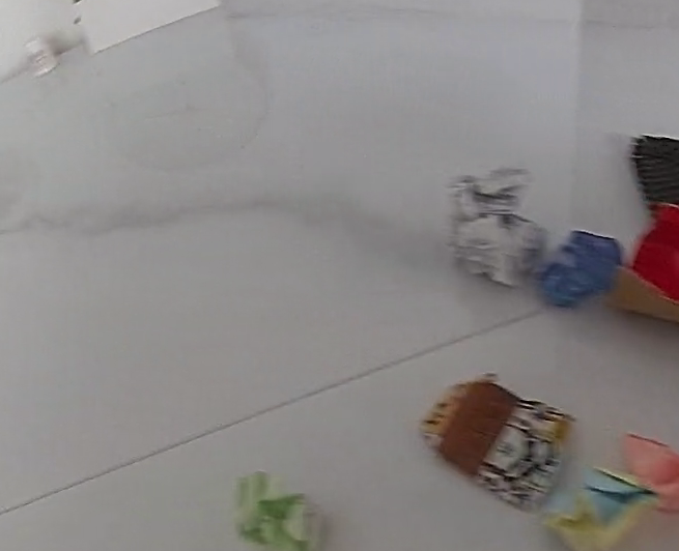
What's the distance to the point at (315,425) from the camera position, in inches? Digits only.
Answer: 12.5
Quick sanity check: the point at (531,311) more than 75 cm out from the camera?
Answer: no
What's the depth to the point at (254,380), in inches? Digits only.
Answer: 13.7
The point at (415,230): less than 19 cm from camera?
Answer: no
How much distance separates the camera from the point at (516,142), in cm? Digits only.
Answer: 46.4
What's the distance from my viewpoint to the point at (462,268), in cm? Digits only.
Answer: 37.8
